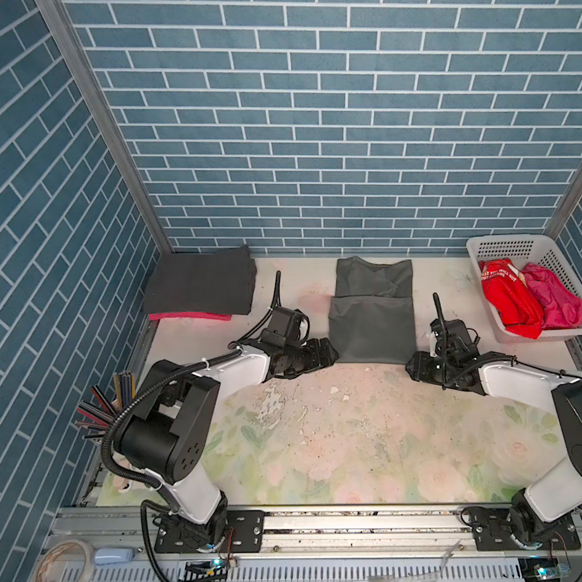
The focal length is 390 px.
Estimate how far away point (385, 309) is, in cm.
109.2
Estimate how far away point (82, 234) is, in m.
0.851
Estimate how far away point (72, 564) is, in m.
0.719
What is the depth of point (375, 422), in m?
0.897
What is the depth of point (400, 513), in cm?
78.9
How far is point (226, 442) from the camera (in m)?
0.866
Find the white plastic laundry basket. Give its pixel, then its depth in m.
(480, 249), 1.164 m
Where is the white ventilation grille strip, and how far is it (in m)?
(68, 574), 0.713 m
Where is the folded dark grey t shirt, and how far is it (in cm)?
(226, 274), 112.8 cm
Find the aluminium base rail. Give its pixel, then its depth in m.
(290, 532), 0.765 m
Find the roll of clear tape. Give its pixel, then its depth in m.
(88, 571), 0.698 m
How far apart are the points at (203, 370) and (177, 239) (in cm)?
81.5
